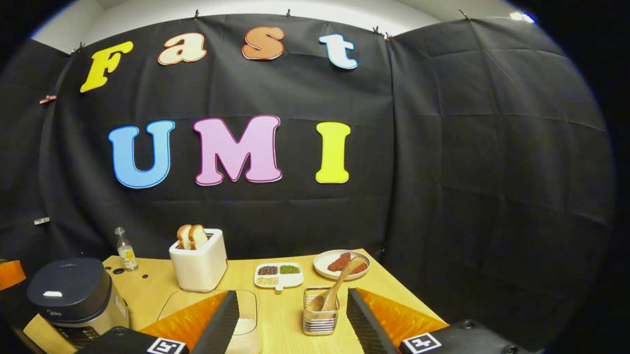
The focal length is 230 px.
- am i right that the chopstick holder at column 321, row 320 is further from camera than the surface at column 129, row 159
[a] Yes
[b] No
- [b] No
- Given the surface at column 279, row 261 and the wooden spoon at column 338, row 281, return the one farther from the camera.
[a] the wooden spoon at column 338, row 281
[b] the surface at column 279, row 261
- [b] the surface at column 279, row 261
- what is distance of the surface at column 282, row 285 to the camera
[a] 117.0 cm
[b] 417.8 cm
[c] 221.1 cm
[d] 61.9 cm
- [d] 61.9 cm
- The surface at column 422, row 167 or the surface at column 107, row 209, farther from camera?
[a] the surface at column 422, row 167
[b] the surface at column 107, row 209
- [a] the surface at column 422, row 167
- Which is farther from the spot the photo was taken from, the surface at column 143, row 308 or the surface at column 238, row 149?
[a] the surface at column 143, row 308
[b] the surface at column 238, row 149
- [b] the surface at column 238, row 149
- Measure how far the chopstick holder at column 321, row 320 and the wooden spoon at column 338, row 281 are from each other.
[a] 20.4 cm
[b] 11.3 cm
[c] 6.3 cm
[d] 3.5 cm
- [b] 11.3 cm
